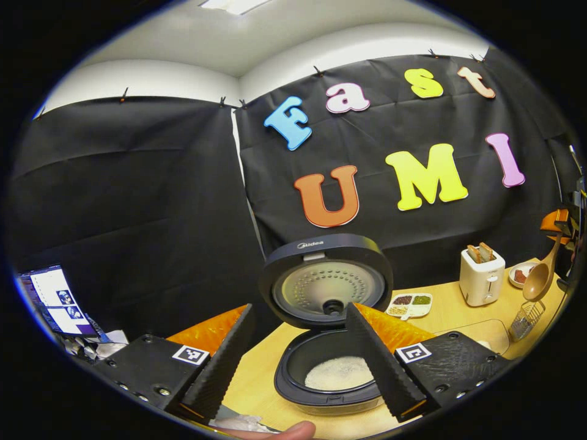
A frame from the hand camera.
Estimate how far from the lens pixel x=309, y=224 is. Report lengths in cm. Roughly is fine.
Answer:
93 centimeters
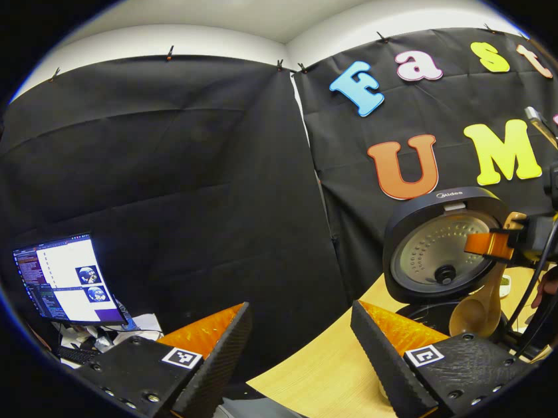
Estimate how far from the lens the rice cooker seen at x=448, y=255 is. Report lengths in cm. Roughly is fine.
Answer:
25 centimeters
